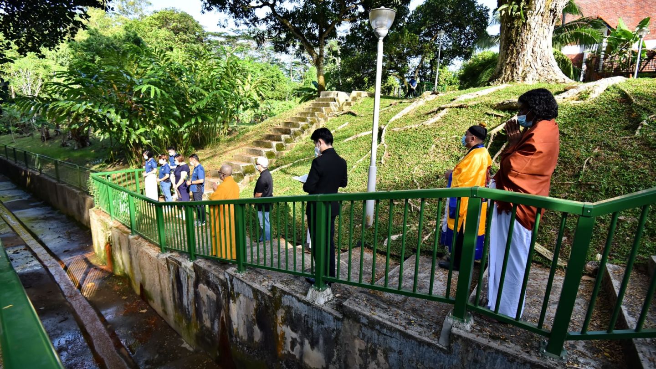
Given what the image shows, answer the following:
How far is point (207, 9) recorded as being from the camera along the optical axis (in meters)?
13.7

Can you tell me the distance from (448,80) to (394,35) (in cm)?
411

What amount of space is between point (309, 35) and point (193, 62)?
5.77m

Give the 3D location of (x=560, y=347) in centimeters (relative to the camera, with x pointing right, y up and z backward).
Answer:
(126, -89, -177)

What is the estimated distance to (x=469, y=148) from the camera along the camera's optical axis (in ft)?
10.5

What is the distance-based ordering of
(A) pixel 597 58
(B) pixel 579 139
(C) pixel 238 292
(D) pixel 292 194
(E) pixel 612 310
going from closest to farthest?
(E) pixel 612 310 < (C) pixel 238 292 < (B) pixel 579 139 < (D) pixel 292 194 < (A) pixel 597 58

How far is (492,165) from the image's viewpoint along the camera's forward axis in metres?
5.34

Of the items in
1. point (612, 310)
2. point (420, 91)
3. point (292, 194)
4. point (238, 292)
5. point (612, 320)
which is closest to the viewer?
point (612, 320)

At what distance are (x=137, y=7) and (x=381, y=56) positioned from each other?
48.8 m

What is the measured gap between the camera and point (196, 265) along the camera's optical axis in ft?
13.6

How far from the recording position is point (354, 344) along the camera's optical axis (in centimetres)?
253

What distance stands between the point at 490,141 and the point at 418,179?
1501 millimetres

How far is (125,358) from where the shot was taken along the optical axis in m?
4.34

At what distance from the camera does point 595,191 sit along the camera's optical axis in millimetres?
4090

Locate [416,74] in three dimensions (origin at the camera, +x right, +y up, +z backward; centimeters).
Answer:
(549, 684, -2019)

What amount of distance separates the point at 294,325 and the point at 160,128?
8.14 metres

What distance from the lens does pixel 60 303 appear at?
546 centimetres

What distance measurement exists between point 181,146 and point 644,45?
54.7ft

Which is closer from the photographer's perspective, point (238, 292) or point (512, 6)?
point (238, 292)

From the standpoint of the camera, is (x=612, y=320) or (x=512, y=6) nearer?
(x=612, y=320)

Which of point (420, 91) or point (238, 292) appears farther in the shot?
point (420, 91)

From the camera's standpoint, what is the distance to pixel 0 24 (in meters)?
8.38

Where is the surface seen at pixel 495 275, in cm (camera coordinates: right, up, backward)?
(116, -63, -224)
